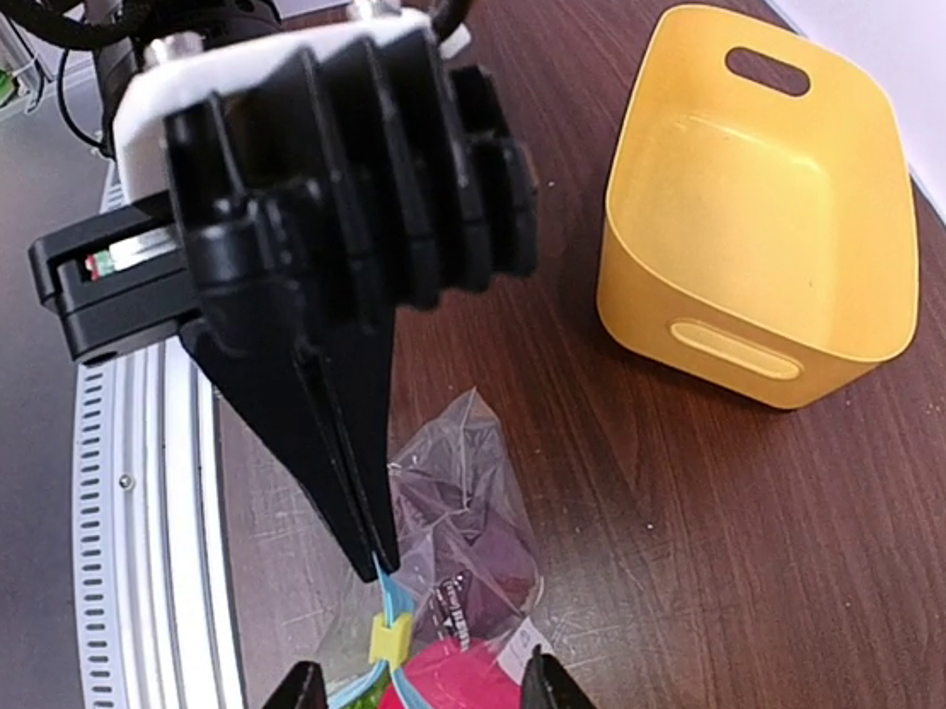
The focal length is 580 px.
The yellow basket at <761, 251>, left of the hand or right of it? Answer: right
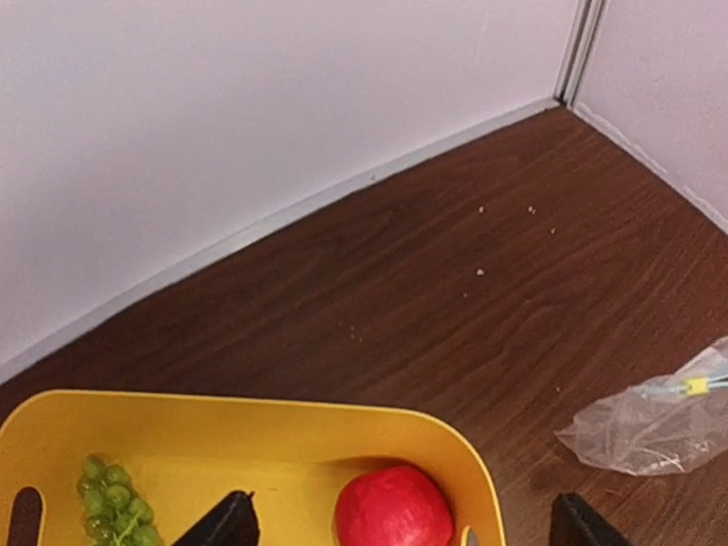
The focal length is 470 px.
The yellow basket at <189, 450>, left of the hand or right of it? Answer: left
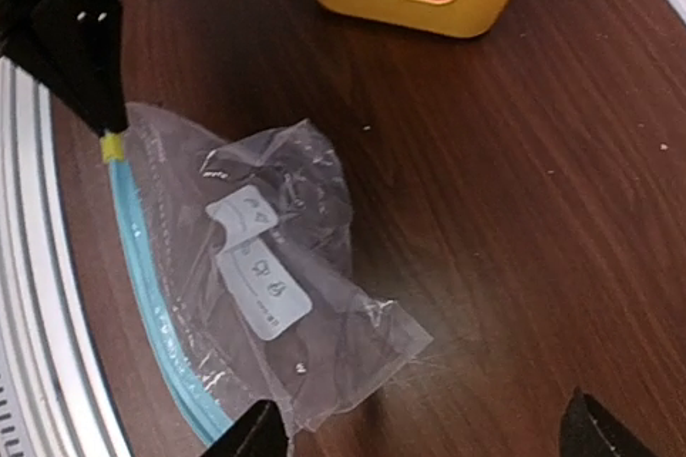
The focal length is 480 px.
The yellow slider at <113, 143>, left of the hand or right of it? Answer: left
